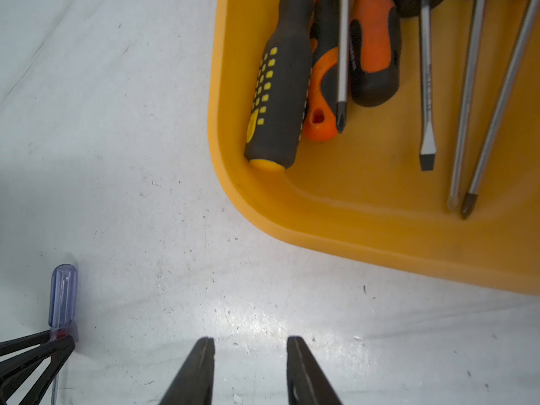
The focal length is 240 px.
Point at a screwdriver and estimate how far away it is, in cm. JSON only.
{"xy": [279, 103], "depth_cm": 11.5}
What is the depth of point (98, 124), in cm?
22.7
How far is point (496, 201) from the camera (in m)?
0.122
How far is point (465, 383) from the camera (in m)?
0.133
